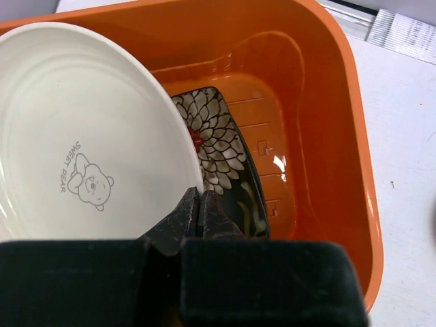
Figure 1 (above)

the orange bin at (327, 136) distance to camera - 0.227 m
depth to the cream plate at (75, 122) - 0.174 m
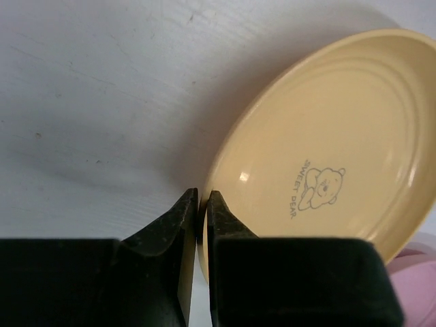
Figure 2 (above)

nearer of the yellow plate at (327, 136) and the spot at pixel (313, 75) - the spot at pixel (313, 75)
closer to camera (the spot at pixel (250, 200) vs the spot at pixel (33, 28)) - the spot at pixel (33, 28)
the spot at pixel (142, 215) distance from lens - 0.180 m
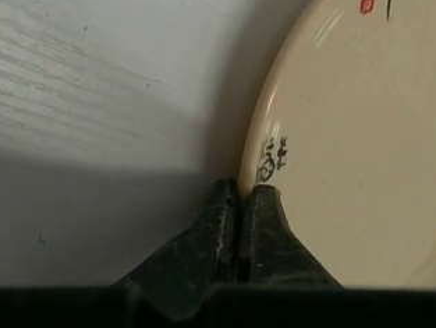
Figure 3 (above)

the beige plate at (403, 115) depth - 0.189 m
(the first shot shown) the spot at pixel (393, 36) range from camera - 0.363 m
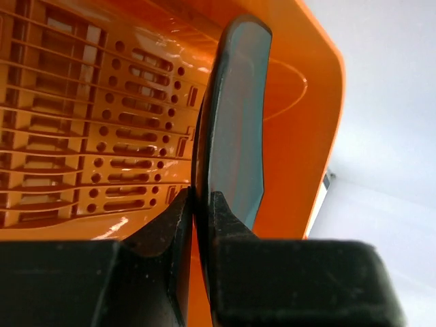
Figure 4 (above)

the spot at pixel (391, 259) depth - 0.874 m
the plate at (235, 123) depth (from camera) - 0.198 m
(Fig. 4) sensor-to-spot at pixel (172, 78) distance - 0.312 m
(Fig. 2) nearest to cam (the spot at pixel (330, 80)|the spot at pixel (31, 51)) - the spot at pixel (31, 51)
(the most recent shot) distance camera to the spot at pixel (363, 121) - 0.639 m
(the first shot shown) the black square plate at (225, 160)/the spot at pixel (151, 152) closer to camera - the spot at pixel (151, 152)
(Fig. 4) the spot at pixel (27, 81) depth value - 0.198 m
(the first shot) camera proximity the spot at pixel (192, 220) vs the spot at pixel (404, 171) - the spot at pixel (192, 220)
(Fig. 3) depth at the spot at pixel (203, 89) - 0.140 m
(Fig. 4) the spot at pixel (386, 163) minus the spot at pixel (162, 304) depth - 0.703 m
